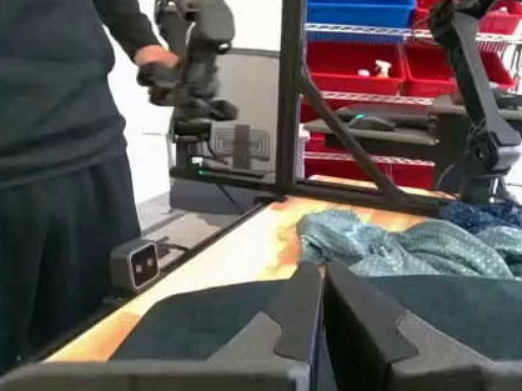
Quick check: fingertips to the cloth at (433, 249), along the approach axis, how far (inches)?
~11.7 inches.
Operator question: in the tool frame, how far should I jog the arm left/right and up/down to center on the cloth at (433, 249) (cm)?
14.7 centimeters right, 13.6 centimeters down.
